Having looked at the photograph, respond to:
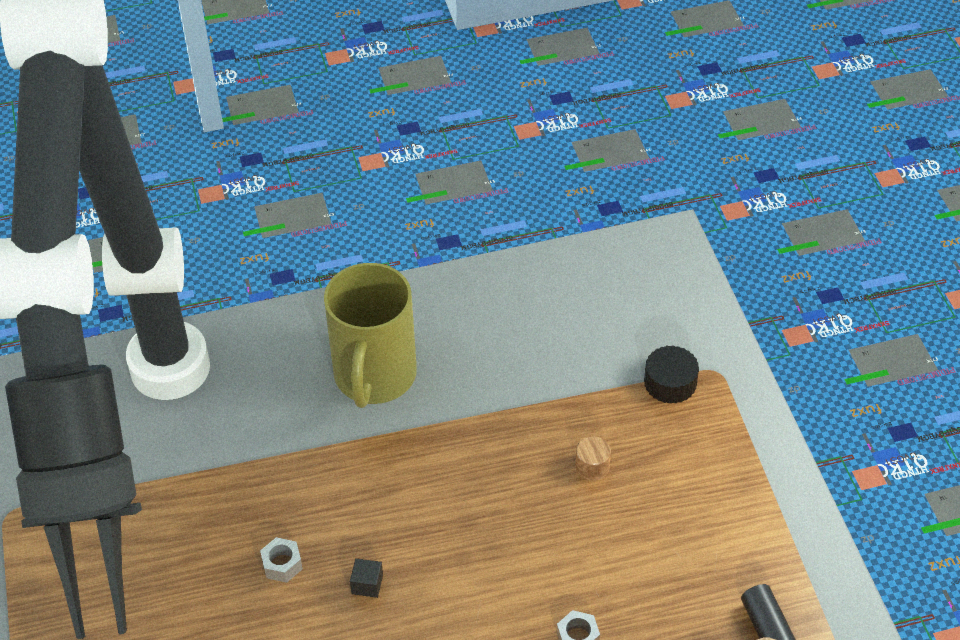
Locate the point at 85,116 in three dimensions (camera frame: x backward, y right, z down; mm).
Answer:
(-1256, -291, -150)

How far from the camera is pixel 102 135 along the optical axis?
1285 millimetres

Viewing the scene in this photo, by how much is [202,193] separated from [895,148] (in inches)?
49.43

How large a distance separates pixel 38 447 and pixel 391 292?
0.473 meters

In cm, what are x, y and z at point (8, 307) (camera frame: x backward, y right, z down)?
(-118.9, -32.9, -0.9)

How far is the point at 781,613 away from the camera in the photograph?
142.5 cm

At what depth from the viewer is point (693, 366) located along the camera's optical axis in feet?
5.211

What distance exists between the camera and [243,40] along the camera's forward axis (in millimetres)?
3305

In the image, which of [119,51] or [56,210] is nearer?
[56,210]

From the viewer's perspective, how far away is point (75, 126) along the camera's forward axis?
119.0cm

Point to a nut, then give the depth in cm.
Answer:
(279,550), 148.7 cm

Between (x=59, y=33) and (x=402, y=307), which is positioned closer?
(x=59, y=33)

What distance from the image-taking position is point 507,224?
298.6 centimetres

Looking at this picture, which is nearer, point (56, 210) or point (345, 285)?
point (56, 210)

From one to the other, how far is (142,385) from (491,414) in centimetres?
32.8

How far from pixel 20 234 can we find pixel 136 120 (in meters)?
2.028

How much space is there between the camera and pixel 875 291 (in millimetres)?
2876

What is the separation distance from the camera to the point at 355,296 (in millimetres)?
1592

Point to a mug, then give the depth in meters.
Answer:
(373, 350), 1.538 meters
